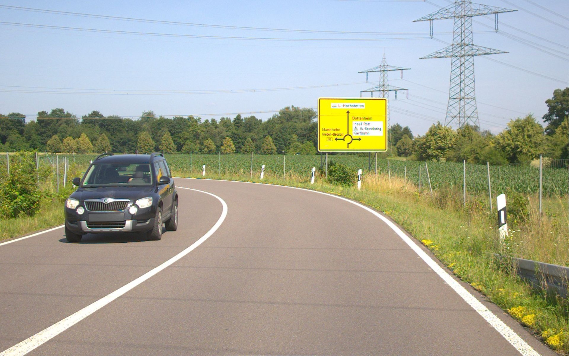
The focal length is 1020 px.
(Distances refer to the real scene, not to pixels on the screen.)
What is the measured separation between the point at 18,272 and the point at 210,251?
3625 millimetres

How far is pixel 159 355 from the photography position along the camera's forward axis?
7907mm

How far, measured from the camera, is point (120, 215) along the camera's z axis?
63.4 ft

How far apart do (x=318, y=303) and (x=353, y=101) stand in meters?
39.4

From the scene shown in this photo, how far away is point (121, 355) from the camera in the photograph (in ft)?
25.8

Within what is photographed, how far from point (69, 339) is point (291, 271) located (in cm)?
536

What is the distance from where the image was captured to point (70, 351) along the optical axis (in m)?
8.10

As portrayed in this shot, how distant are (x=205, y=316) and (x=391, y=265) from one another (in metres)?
4.95

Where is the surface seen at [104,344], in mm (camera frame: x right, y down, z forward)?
(-1463, 1388, 8329)

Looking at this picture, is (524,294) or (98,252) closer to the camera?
(524,294)

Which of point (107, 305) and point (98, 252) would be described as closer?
point (107, 305)

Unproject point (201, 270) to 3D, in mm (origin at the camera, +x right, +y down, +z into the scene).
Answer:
(-1101, 1292, 13822)

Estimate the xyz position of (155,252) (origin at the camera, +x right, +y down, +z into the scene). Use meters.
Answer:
(-2.06, 1.25, 16.43)

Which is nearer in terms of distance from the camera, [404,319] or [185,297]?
[404,319]

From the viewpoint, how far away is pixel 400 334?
28.9 feet

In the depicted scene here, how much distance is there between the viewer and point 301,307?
10.3 metres

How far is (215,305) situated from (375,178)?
34.1 meters

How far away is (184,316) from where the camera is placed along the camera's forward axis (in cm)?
994

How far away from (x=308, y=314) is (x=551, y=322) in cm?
228

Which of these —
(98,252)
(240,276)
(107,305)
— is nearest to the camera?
(107,305)

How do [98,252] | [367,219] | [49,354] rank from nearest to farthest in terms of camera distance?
[49,354] → [98,252] → [367,219]

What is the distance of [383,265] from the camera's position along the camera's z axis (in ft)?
47.2

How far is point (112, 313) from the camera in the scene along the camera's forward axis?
32.7 feet
